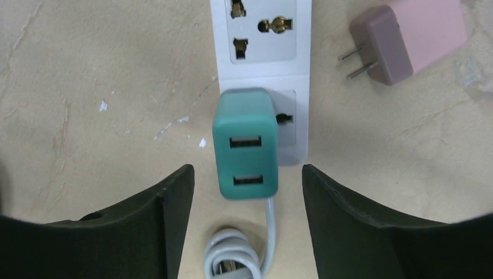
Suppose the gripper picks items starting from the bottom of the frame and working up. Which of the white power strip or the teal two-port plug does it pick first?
the teal two-port plug

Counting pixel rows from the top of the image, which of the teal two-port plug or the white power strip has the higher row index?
the teal two-port plug

